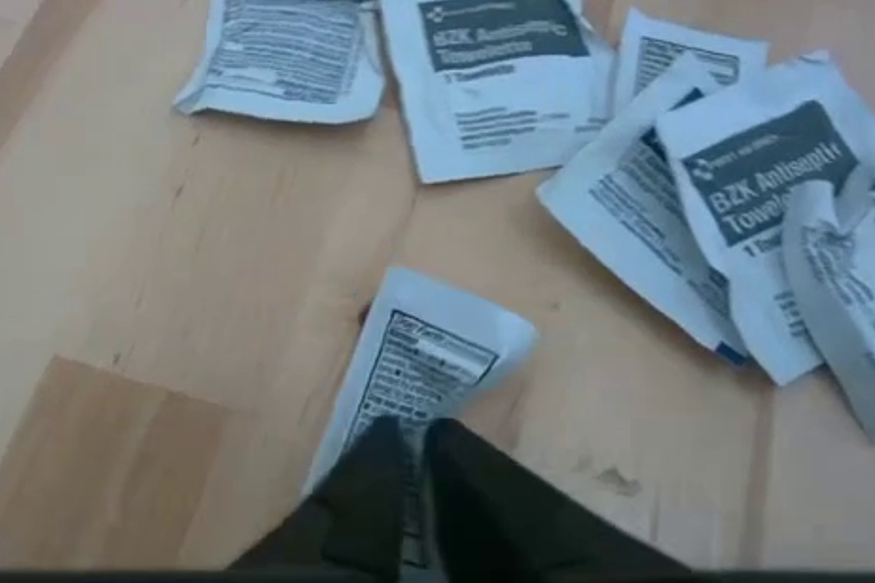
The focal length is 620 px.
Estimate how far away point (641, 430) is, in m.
0.093
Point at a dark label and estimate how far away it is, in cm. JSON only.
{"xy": [788, 152], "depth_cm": 10.2}
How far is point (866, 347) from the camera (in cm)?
9.3
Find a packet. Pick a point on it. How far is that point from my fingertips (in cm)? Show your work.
Where the fingertips would meet: at (422, 442), depth ≈ 10.9 cm
Packet: at (502, 61), depth ≈ 10.7 cm
Ahead = object depth - fingertip depth = 10.7 - 10.9 = -0.2 cm
Right of the fingertips ≈ 1.4 cm
Down from the fingertips ≈ -6.7 cm
Distance = √(ahead² + right² + down²) = √((-0.2)² + 1.4² + (-6.7)²) = 6.8 cm
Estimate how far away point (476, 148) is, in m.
0.103
